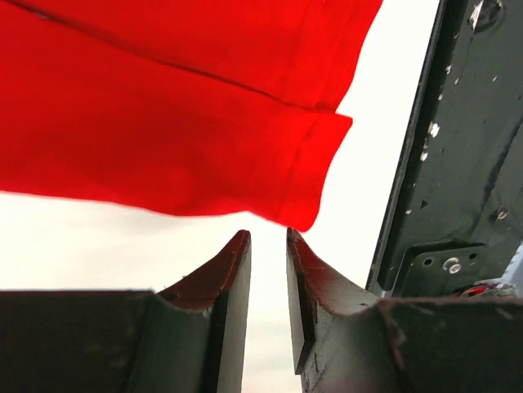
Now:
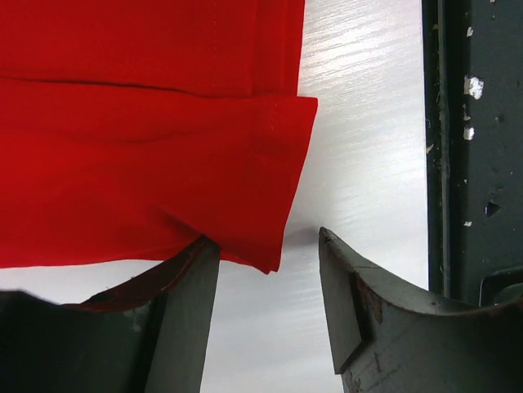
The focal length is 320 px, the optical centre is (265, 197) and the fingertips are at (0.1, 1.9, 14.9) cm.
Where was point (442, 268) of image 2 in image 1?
[381, 240]
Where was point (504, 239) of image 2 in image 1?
[425, 224]
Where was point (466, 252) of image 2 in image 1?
[402, 230]
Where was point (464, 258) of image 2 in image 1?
[400, 234]
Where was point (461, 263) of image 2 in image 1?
[397, 236]
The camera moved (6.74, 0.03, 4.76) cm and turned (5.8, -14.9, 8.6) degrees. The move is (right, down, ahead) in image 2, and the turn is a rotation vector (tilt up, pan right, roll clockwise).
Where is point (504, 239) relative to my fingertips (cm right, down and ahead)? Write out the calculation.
Match in image 1: (425, 224)
Lens distortion: small
Without the rotation = (425, 224) rotated by (-5.8, 14.9, -8.6) degrees = (556, 229)
Parallax in x = 556 - 504 = 52 px
Pixels from centre = 556 - 265 = 291 px
Depth = (focal length × move right - pixels from centre × move ahead) / parallax = (320 × 6.74 - 291 × 4.76) / 52 = (2156.8 - 1385.16) / 52 = 771.64 / 52 = 14.8 cm
Right of the camera ≈ 11.2 cm
Down from the camera ≈ 2.0 cm
From the fingertips = (right, down, depth) - fingertips = (11.2, 2.0, 14.8) - (0.1, 1.9, 14.9) = (11.1, 0.1, -0.1) cm
Between the fingers? no
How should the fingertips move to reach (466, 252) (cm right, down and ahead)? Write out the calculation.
Match in image 1: (402, 230)
Lens distortion: small
Without the rotation = (402, 230) rotated by (-5.8, 14.9, -8.6) degrees = (525, 240)
Parallax in x = 525 - 466 = 59 px
Pixels from centre = 525 - 265 = 260 px
Depth = (focal length × move right - pixels from centre × move ahead) / parallax = (320 × 6.74 - 260 × 4.76) / 59 = (2156.8 - 1237.6) / 59 = 919.2 / 59 = 15.6 cm
Right of the camera = (x - centre x) × depth / focal length = (466 - 265) × 15.6 / 320 = 9.8 cm
Down from the camera = (y - centre y) × depth / focal length = (252 - 197) × 15.6 / 320 = 2.7 cm
From the fingertips = (right, down, depth) - fingertips = (9.8, 2.7, 15.6) - (0.1, 1.9, 14.9) = (9.7, 0.8, 0.7) cm
Between the fingers? no
